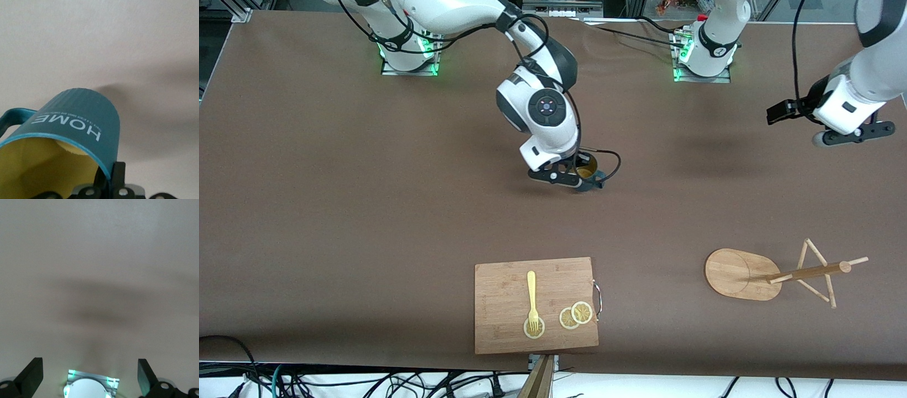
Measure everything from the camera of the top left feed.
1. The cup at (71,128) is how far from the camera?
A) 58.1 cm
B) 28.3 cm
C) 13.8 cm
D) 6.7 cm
C) 13.8 cm
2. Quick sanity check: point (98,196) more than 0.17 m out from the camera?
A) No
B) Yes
A) No
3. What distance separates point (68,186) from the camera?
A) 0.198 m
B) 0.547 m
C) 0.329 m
A) 0.198 m
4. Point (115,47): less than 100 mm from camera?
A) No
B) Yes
A) No
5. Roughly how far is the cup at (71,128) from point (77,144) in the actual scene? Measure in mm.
12 mm
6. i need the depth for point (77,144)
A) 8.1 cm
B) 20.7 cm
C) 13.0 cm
C) 13.0 cm
